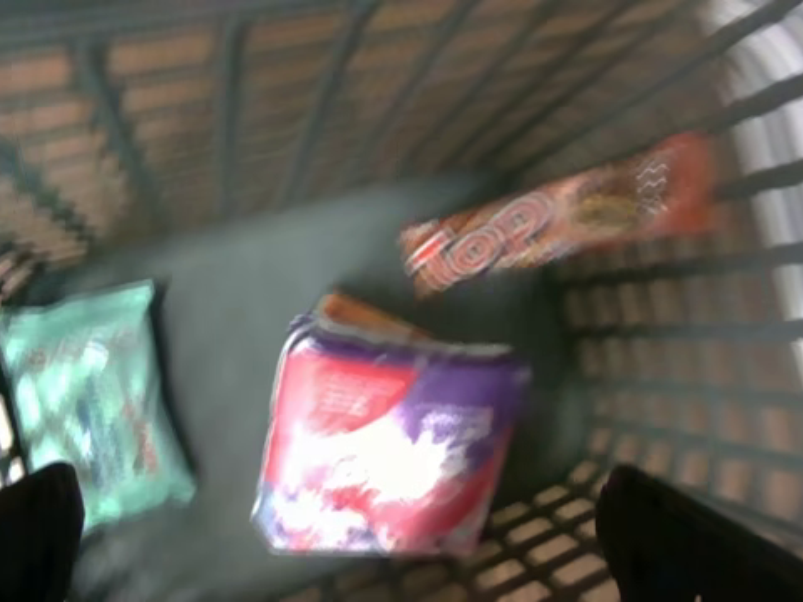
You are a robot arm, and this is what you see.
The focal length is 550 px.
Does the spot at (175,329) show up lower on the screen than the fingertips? No
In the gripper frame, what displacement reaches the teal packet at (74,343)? Left 0.154 metres, then down 0.090 metres, then forward 0.205 metres
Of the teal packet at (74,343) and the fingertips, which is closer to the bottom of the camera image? The fingertips
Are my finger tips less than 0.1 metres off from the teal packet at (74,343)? No
